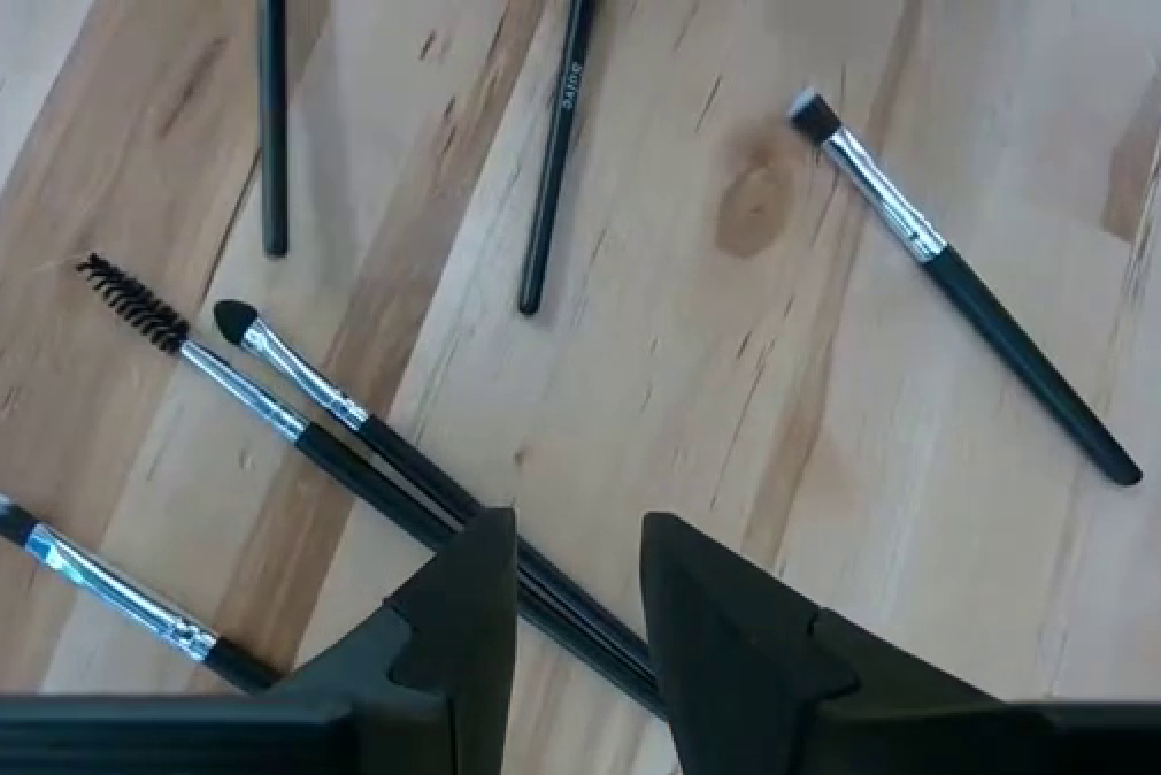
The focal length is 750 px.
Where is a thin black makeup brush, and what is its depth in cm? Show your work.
Position in the image: (812, 118)
Endpoints: (798, 100), (1136, 482)
Size in the image = √((1136 − 798)² + (482 − 100)²) = 510 px
Real size ≈ 13.5 cm
Distance = focal length × real size ÷ size in the image = 750 × 13.5 ÷ 510 = 19.9 cm
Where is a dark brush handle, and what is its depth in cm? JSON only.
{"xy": [950, 272], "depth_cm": 18.8}
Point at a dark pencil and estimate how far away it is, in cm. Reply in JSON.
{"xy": [527, 309], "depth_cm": 16.8}
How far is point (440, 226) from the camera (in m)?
0.167
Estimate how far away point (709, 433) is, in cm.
17.6
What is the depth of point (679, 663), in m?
0.088
